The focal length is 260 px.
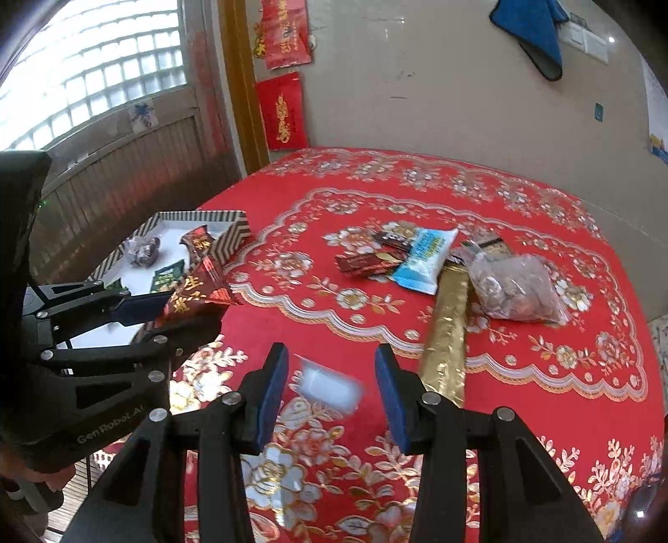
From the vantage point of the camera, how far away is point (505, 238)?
30.7 centimetres

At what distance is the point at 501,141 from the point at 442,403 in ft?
2.249

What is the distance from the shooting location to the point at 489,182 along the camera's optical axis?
0.453 meters

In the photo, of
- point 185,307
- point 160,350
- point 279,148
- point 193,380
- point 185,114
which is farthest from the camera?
point 279,148

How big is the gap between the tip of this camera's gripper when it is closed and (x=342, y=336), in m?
0.093

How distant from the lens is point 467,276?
0.220 m

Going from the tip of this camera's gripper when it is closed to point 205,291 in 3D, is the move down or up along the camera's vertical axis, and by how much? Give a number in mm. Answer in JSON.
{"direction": "up", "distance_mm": 30}

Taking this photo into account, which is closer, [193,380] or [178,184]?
[193,380]

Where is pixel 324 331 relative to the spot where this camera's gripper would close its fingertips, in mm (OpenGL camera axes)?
(-7, -8, -97)

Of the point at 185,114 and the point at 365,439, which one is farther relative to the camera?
the point at 185,114

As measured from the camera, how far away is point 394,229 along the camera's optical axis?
33.7cm

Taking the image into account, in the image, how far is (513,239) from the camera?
0.999ft

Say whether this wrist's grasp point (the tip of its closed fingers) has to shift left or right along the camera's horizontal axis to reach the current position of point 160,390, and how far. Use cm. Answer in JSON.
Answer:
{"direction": "left", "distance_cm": 6.8}

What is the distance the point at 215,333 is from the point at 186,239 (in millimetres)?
244

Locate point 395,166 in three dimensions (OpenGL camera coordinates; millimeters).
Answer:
(145, 262, -529)

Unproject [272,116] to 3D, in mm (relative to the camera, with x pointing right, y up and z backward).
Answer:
(-192, 542, -704)

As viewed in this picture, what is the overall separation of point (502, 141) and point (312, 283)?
23.96 inches

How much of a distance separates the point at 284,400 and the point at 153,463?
0.148 meters

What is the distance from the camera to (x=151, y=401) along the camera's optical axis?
74mm

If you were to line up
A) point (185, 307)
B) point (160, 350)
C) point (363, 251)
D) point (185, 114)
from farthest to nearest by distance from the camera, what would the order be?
point (185, 114)
point (363, 251)
point (185, 307)
point (160, 350)

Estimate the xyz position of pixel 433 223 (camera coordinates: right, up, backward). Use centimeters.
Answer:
(14.7, 8.4, -34.2)

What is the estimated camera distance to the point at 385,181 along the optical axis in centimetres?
45.9

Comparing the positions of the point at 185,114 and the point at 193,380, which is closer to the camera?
the point at 193,380

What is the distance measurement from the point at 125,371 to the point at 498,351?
10.38 inches

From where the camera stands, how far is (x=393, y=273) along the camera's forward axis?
0.273 meters

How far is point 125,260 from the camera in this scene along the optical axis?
34.2 centimetres

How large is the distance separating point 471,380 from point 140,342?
225 millimetres
